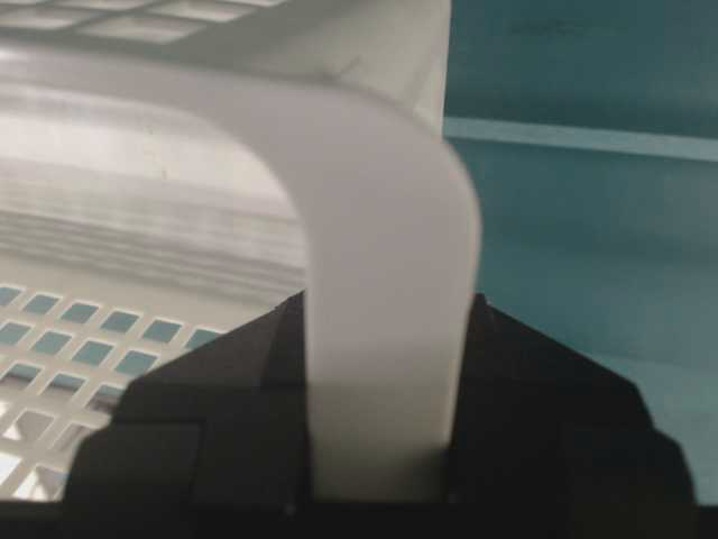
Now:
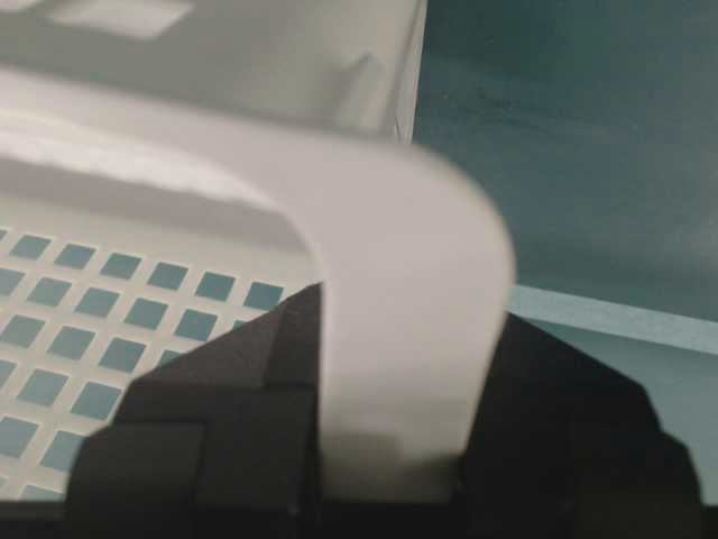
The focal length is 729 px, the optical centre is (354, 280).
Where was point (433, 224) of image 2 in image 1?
out of view
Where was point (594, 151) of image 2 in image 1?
[629, 45]
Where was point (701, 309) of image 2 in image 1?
[698, 131]
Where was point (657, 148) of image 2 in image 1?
[662, 39]
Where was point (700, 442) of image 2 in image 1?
[710, 223]
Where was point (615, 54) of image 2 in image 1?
out of view
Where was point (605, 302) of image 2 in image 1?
[644, 135]
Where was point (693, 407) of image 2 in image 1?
[703, 198]
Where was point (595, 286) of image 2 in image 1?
[638, 125]
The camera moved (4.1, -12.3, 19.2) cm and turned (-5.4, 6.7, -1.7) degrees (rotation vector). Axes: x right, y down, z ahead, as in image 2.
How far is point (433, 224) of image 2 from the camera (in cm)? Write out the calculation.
Match in image 1: out of view, so can't triangulate
Estimated depth ≈ 7.6 cm
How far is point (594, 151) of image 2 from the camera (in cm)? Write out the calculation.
Match in image 1: (629, 45)
Lens distortion: small
Without the rotation = (629, 45) rotated by (5.4, -6.7, 1.7) degrees = (551, -16)
Shift in y = -16 − 151 = -167 px
Pixels from centre = -16 − 280 = -296 px
Depth = (focal length × move down − pixels from centre × move ahead) / shift = (729 × (-12.3) − (-296) × 19.2) / (-167) = (-8966.7 − (-5683.2)) / (-167) = -3283.5 / (-167) = 19.7 cm
